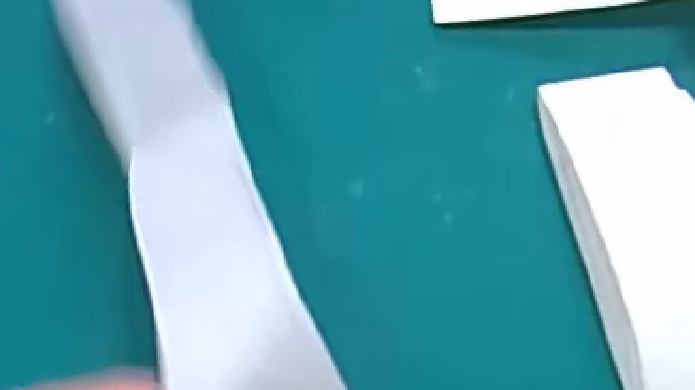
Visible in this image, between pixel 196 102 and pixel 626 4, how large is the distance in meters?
0.18

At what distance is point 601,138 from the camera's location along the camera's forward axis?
1.248ft

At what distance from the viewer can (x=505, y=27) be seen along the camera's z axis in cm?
40.7

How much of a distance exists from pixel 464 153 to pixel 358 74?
0.154 ft

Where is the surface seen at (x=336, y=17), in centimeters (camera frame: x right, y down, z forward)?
(-0.4, -6.5, 40.5)

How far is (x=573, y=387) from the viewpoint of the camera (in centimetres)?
36.6

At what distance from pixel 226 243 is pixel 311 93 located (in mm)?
121

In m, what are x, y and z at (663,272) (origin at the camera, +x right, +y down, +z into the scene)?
(0.100, 0.024, 0.365)

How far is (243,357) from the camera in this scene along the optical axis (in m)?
0.28

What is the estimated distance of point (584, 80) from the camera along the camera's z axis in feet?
1.29

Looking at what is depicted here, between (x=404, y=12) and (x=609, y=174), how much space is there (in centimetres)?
9.5

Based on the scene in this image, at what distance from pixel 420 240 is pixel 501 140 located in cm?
4.8

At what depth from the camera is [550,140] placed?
38.7 cm

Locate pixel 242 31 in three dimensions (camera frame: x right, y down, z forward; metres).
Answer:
(-0.038, -0.059, 0.397)

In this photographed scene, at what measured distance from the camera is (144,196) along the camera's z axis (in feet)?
1.04

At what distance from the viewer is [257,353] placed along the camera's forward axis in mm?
276

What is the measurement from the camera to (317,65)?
39.8 cm

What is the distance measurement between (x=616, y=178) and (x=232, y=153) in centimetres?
14.5
